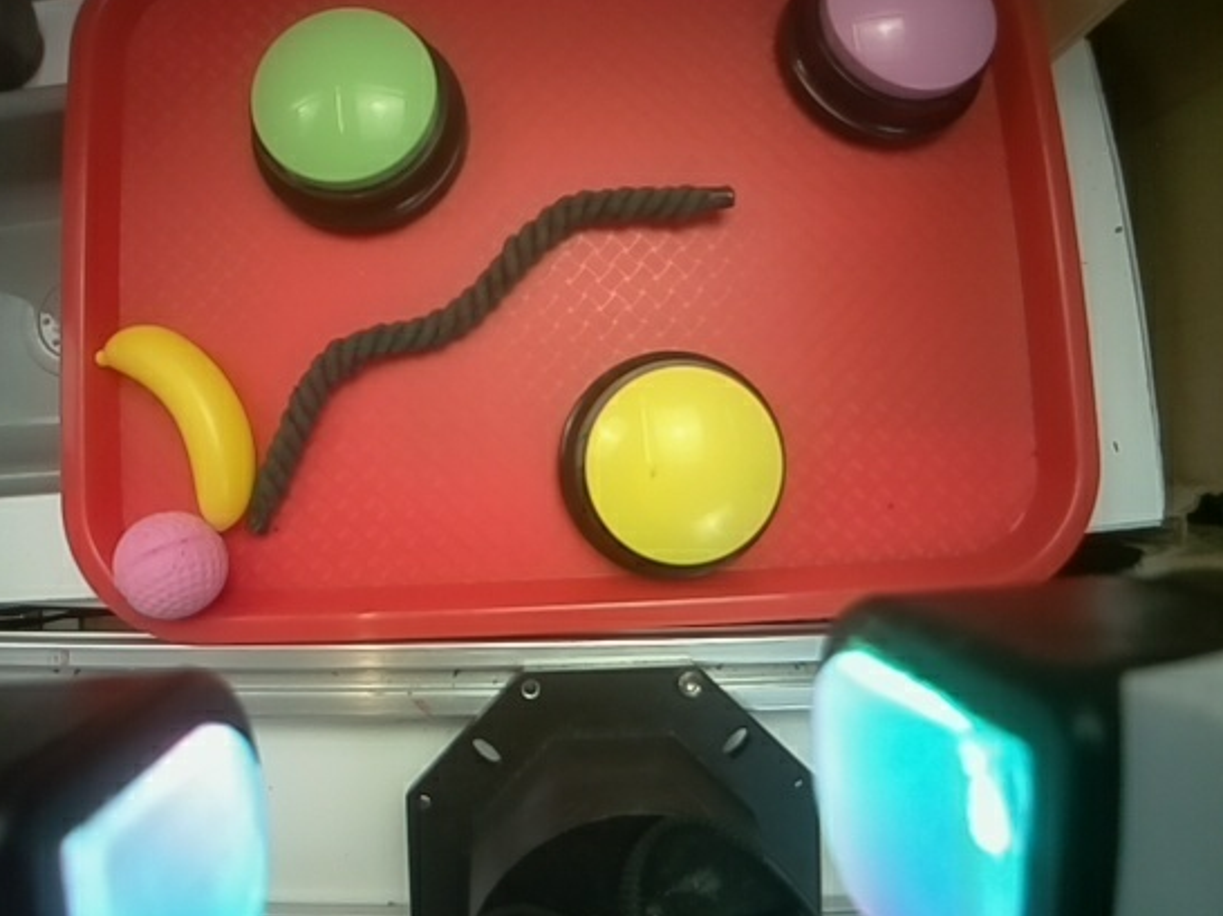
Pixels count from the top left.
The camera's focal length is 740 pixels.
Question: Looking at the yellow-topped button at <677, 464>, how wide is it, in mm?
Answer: Roughly 78 millimetres.

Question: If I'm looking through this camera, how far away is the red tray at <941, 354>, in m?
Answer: Roughly 0.302 metres.

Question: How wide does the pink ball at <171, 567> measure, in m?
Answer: Roughly 0.041 metres.

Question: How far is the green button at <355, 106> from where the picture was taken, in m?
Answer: Roughly 0.269 metres.

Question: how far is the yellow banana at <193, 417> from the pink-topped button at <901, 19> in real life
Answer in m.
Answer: Roughly 0.308 metres.

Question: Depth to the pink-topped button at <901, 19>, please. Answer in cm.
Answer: Roughly 27.0 centimetres.

